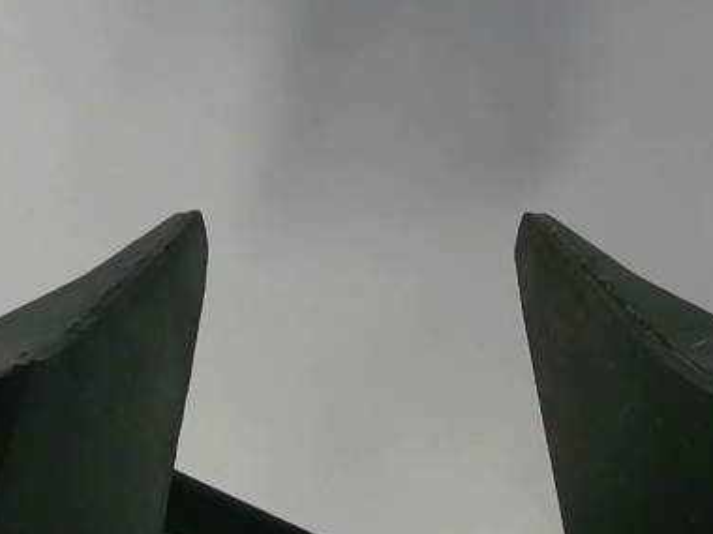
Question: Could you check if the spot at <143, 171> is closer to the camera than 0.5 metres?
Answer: Yes.

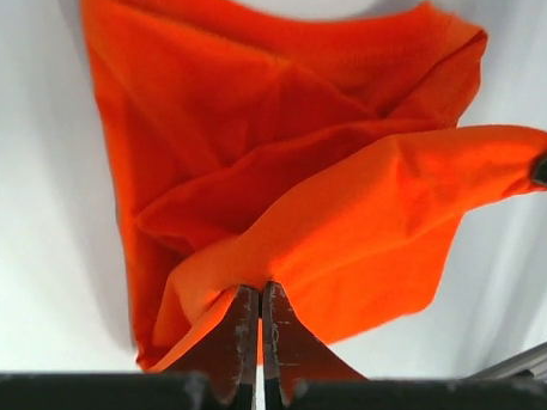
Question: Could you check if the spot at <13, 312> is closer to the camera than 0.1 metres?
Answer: No.

